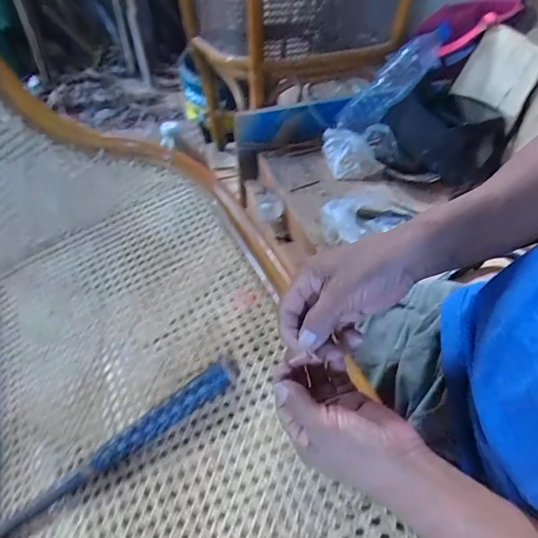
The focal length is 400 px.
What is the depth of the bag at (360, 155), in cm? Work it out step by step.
Edges: (322, 151), (398, 151)
Physical size ≈ 15.5 cm
Apparent size = 398 - 322 = 76 px
Depth = focal length · physical size / apparent size = 400 · 15.5 / 76 = 81.6 cm
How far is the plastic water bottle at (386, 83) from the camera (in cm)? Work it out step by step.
Edges: (342, 128), (450, 24)
Physical size ≈ 31.3 cm
Apparent size = √((450 - 342)² + (128 - 24)²) = 150 px
Depth = focal length · physical size / apparent size = 400 · 31.3 / 150 = 83.5 cm
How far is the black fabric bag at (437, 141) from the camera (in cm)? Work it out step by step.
Edges: (394, 105), (497, 169)
Physical size ≈ 24.8 cm
Apparent size = √((497 - 394)² + (169 - 105)²) = 121 px
Depth = focal length · physical size / apparent size = 400 · 24.8 / 121 = 82.0 cm
